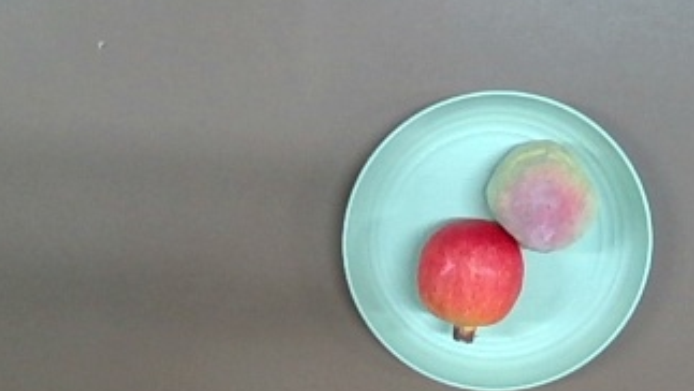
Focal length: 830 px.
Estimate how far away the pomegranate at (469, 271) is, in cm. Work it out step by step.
Real size ≈ 7.5 cm
Edges: (435, 232), (506, 313)
Size in the image = √((506 - 435)² + (313 - 232)²) = 108 px
Distance from the camera = focal length × real size / size in the image = 830 × 7.5 / 108 = 57.6 cm
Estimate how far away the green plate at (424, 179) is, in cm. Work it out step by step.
Real size ≈ 22.9 cm
Edges: (342, 240), (652, 240)
Size in the image = 652 - 342 = 310 px
Distance from the camera = focal length × real size / size in the image = 830 × 22.9 / 310 = 61.3 cm
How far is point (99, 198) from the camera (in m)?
0.645
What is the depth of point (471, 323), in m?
0.584
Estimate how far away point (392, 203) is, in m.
0.623
